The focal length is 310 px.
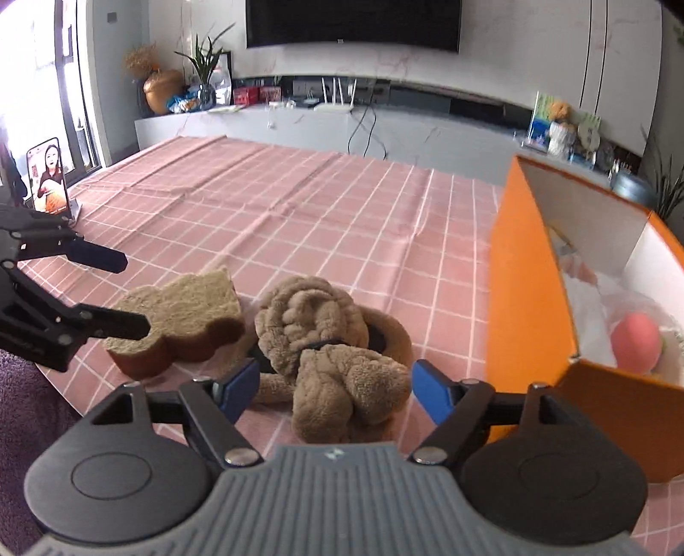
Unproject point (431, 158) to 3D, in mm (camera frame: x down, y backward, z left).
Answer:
(-641, -1444, -462)

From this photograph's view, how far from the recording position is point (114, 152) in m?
1.984

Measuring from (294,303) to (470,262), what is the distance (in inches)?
8.70

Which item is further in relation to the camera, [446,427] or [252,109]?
[252,109]

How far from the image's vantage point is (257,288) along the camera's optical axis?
0.301m

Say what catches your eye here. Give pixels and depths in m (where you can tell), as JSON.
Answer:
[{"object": "orange box", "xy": [526, 300], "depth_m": 0.177}, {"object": "brown plush slipper", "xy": [329, 342]}, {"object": "pink checked tablecloth", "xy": [299, 205], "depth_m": 0.428}]

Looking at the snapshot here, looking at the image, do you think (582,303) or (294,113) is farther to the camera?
(294,113)

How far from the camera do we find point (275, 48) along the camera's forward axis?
1.540 meters

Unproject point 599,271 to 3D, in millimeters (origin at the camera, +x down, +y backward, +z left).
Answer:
(-23, -333, -361)

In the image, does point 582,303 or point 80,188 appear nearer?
point 582,303

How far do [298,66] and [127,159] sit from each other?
1.389 metres

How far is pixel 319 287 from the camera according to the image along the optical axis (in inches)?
8.93

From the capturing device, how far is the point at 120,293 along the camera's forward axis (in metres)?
0.291

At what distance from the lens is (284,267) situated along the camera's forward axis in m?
0.327

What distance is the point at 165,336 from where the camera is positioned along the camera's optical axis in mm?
213

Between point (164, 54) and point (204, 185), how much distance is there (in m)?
2.338

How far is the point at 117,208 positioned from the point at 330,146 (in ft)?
4.439

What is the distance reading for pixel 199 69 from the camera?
5.185 feet
